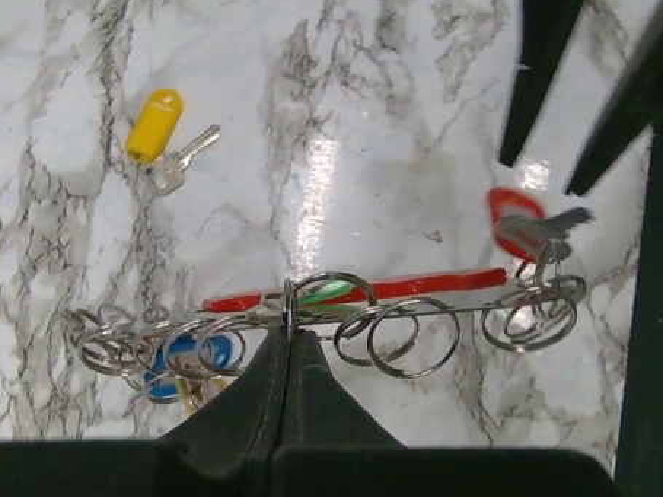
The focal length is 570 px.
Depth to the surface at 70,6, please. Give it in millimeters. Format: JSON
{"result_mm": 359}

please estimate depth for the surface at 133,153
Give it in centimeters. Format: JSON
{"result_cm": 32.9}

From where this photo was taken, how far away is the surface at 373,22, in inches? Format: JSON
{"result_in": 13.6}

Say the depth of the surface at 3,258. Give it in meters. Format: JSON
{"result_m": 0.324}

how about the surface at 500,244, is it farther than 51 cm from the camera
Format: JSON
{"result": false}

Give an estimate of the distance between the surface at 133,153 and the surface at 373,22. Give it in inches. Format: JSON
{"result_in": 6.4}

